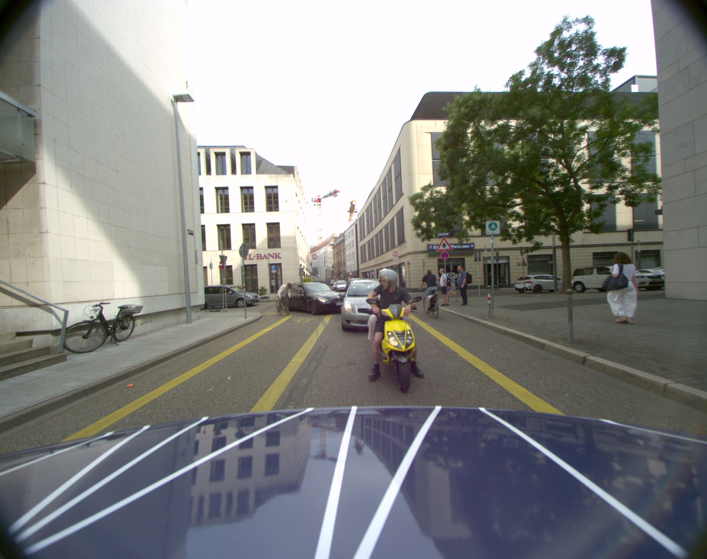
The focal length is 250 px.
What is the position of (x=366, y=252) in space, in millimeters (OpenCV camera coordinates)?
(2750, -7001, 58425)

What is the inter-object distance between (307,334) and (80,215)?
246 inches

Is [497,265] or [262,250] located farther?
[497,265]

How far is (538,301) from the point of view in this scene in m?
11.8

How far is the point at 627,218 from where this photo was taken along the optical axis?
2760 cm

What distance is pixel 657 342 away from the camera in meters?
4.86

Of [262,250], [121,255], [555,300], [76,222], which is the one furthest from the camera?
[262,250]

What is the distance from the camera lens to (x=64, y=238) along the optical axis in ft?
18.0

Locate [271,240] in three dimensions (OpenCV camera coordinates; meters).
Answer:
(-10.26, -5.19, 30.55)

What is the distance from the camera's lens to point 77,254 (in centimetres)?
577

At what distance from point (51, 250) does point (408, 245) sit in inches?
996

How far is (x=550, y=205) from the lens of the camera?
14.3 m

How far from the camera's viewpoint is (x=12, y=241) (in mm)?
5028

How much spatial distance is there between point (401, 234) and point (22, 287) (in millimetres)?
28348

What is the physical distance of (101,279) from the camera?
631cm

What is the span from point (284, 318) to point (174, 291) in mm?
4346

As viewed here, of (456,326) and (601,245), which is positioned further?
(601,245)

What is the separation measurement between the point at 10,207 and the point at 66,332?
8.88ft

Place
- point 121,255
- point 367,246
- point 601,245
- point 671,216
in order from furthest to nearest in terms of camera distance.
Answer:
point 367,246, point 601,245, point 671,216, point 121,255

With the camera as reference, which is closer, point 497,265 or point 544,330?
point 544,330

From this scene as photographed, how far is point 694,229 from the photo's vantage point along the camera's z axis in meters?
8.03

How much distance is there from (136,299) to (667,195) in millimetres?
17791

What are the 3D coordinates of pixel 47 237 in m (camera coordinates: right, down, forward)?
(-6.39, -0.93, 5.16)
